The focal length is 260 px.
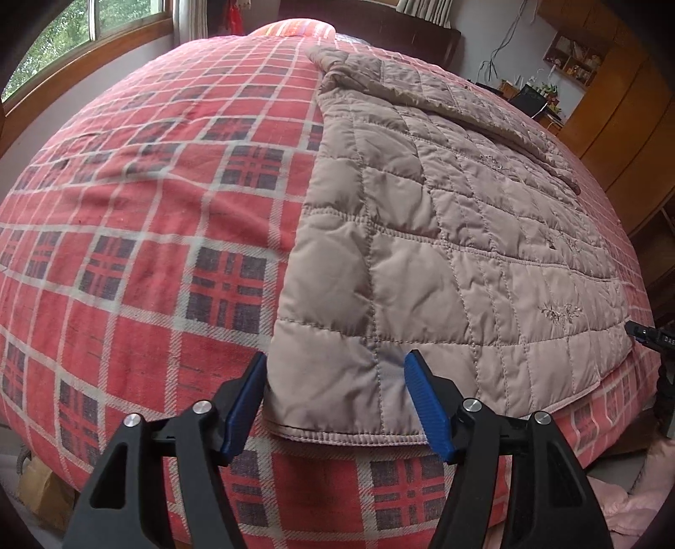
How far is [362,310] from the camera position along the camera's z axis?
0.391ft

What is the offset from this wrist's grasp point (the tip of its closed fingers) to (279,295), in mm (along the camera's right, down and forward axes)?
(-30, -31, 4)

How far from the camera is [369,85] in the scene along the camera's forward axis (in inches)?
9.03

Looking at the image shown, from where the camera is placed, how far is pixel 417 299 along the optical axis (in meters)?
0.132

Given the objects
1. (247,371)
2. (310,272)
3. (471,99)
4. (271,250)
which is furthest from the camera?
(471,99)

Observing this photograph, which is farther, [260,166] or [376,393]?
[260,166]

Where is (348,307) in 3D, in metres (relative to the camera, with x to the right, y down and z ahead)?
(0.005, 0.009, 0.117)

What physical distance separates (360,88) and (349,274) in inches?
9.89

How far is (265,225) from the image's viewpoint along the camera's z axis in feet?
0.494

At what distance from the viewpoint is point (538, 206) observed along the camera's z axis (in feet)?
0.709

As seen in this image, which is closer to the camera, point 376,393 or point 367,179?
point 376,393

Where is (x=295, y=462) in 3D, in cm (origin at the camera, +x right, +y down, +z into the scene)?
(-1.9, 8.1, 10.0)

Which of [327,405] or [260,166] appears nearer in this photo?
[327,405]

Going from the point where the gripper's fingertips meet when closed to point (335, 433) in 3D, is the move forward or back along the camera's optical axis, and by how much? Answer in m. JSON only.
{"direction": "back", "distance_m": 0.033}

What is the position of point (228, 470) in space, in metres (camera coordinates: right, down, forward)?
(-0.051, 0.086, 0.092)

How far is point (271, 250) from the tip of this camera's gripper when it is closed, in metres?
0.069

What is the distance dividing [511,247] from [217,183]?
22.8cm

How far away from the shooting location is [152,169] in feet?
0.504

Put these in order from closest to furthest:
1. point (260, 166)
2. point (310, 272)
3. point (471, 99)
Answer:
1. point (310, 272)
2. point (260, 166)
3. point (471, 99)

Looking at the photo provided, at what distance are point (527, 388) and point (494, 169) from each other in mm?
225

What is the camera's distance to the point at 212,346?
0.382ft

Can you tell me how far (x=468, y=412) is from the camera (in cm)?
6.9

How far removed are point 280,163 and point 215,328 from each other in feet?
0.423

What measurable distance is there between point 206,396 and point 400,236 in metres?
0.137

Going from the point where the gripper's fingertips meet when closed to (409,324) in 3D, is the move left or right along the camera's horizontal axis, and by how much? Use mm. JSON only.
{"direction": "right", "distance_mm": 36}

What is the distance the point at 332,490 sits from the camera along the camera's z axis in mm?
96

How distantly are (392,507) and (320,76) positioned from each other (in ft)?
1.538
